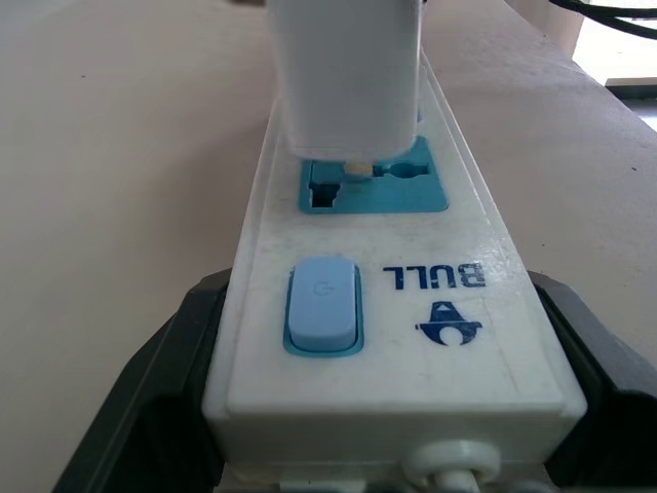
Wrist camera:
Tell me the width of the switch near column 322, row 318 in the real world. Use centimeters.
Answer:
1.1cm
